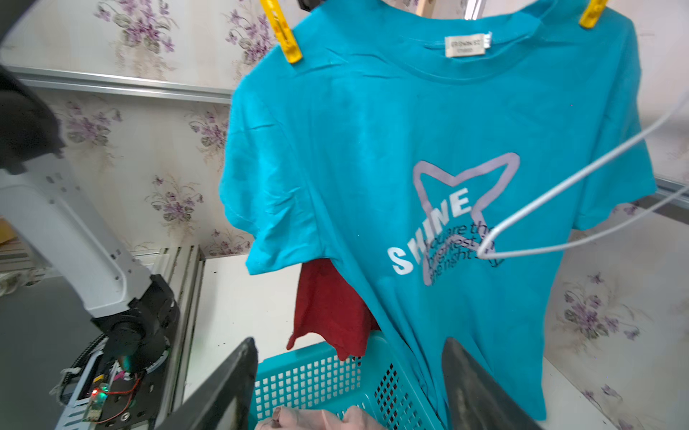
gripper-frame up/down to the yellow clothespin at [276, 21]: Up by 13cm
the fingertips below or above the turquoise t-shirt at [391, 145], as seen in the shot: Below
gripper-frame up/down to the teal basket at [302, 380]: Down by 28cm
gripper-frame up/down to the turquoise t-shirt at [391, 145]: Up by 4cm
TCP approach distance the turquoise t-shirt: 19cm
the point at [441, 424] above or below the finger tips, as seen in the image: Below
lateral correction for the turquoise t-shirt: Right
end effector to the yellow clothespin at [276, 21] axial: 18cm
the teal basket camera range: 36cm
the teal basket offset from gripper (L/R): Left by 7cm
